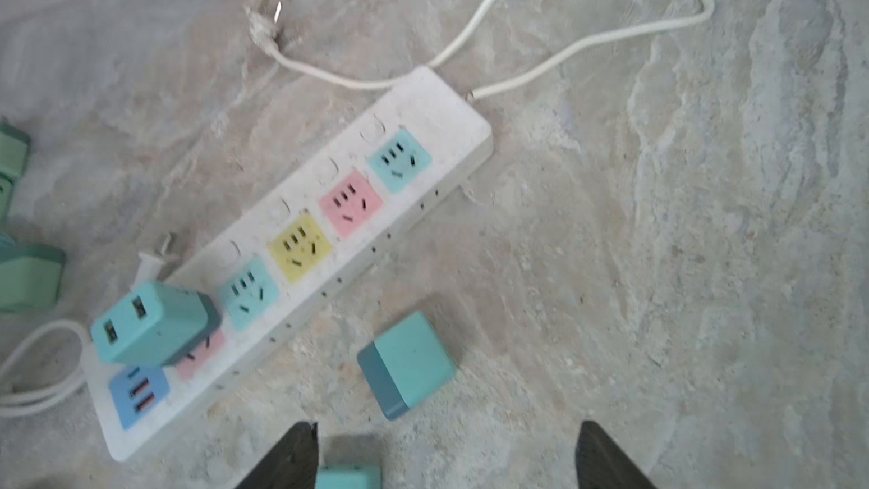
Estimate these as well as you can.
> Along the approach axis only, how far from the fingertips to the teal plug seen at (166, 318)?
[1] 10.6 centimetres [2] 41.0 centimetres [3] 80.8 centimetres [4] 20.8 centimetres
[1]
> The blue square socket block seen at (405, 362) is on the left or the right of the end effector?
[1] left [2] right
[1]
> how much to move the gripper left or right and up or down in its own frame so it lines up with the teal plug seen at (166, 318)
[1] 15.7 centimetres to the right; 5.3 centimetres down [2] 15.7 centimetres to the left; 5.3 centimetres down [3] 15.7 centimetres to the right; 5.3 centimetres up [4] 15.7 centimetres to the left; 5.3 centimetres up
[2]
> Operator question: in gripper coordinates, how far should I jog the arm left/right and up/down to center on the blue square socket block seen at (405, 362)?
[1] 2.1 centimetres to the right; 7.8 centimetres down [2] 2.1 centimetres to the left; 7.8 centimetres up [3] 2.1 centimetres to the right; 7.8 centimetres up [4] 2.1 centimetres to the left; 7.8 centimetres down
[4]
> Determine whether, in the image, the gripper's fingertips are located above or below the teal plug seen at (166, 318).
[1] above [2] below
[2]
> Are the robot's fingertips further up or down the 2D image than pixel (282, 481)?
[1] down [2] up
[2]
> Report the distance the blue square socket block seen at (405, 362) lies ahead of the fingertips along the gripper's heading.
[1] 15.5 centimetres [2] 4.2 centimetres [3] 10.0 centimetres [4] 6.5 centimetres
[3]
